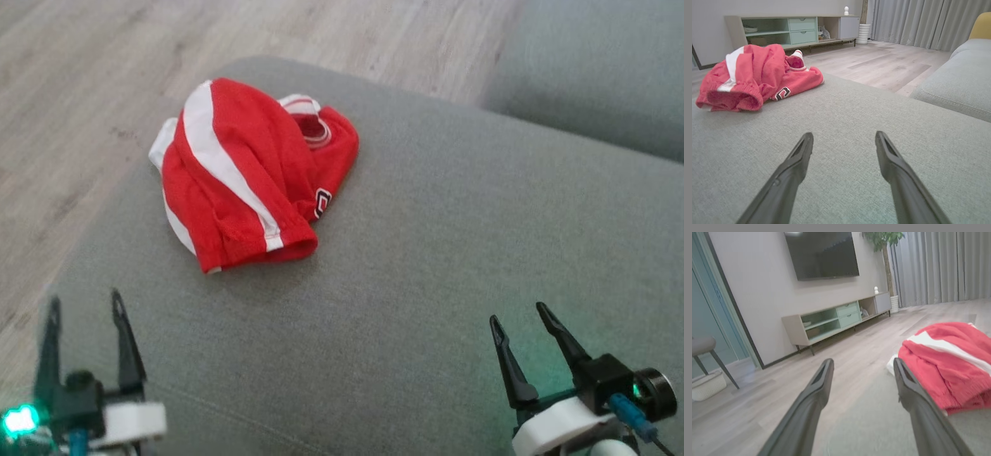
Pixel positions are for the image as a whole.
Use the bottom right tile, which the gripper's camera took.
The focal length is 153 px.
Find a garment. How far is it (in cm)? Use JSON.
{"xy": [959, 366], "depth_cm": 23.8}
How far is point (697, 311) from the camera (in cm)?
190.9
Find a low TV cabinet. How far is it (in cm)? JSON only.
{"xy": [838, 320], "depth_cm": 209.4}
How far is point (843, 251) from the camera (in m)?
2.363
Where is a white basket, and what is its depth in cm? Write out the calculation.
Location: (705, 386)
Opposite edges: (702, 376), (709, 397)
Apparent size = sqrt((709 - 702)^2 + (397 - 376)^2) = 22 px
Physical size ≈ 20.3 cm
Distance from the camera = focal length * physical size / apparent size = 153 * 20.3 / 22 = 141.2 cm
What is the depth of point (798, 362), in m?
1.755
